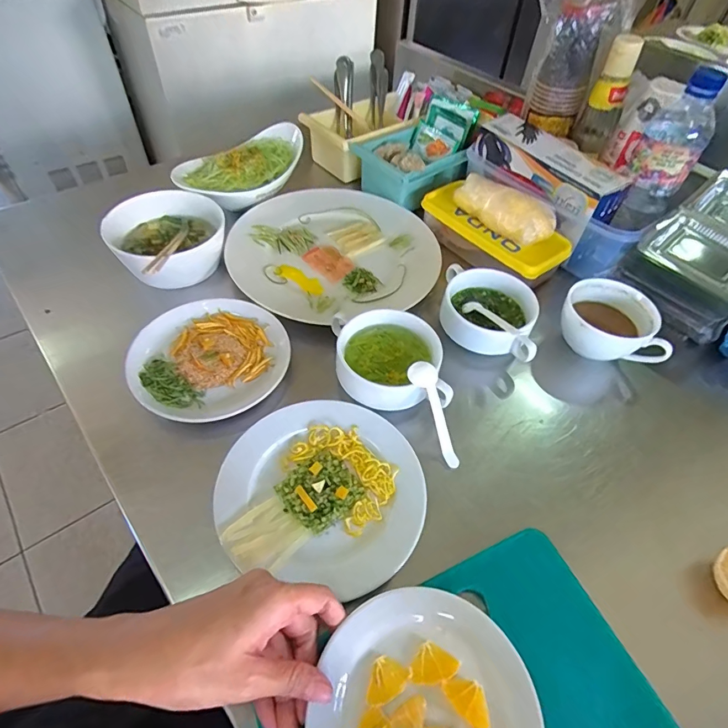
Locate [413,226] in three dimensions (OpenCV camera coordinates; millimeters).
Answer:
(69, -189, 605)

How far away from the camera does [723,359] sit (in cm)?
52.5

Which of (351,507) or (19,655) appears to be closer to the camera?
(19,655)

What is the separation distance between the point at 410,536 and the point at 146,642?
19.2 cm

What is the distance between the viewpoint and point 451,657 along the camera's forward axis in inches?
11.64

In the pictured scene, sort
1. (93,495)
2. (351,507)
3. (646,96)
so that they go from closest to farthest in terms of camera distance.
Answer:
(351,507) < (646,96) < (93,495)

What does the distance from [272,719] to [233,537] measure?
12.1cm

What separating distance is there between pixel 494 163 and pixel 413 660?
0.60 m

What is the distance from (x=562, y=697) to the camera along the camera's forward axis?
11.89 inches

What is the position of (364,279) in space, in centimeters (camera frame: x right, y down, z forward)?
(0.1, -10.6, 55.0)

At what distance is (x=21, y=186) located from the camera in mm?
2145

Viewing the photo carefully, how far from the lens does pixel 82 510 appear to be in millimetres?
1180

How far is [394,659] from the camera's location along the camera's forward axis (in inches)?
11.70

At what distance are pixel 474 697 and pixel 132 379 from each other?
1.265 feet

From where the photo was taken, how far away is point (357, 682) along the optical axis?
11.24 inches

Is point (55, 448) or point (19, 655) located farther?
point (55, 448)

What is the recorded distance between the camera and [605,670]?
0.31 meters

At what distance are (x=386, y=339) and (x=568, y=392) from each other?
0.25 metres

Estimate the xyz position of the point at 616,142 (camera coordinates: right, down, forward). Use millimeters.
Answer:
(336, -295, 583)

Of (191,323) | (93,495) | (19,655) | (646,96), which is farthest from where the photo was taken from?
(93,495)

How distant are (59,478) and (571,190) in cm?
141.4

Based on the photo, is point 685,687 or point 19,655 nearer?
point 19,655

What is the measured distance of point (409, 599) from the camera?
0.31 meters
